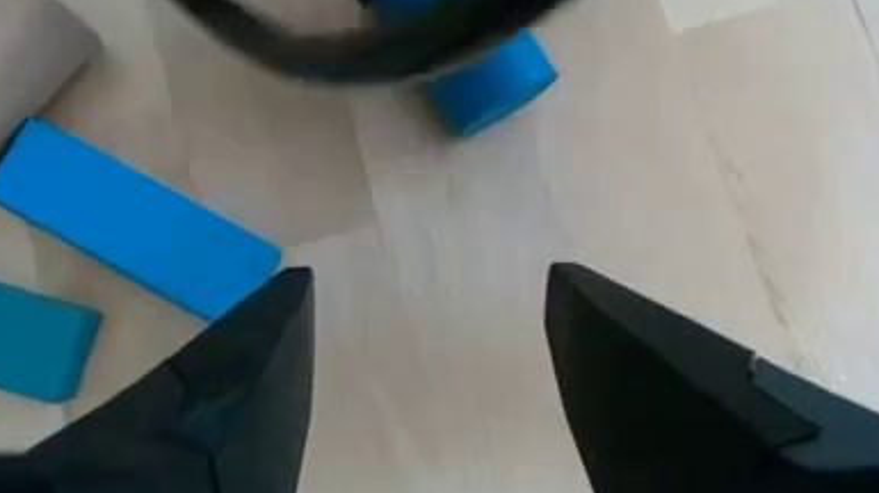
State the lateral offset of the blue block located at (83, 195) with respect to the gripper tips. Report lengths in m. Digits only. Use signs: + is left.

0.081

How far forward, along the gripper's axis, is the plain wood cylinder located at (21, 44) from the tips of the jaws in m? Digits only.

0.096

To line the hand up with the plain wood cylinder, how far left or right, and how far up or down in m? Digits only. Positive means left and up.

(0.096, 0.022)

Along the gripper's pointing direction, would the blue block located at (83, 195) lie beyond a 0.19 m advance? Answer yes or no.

No

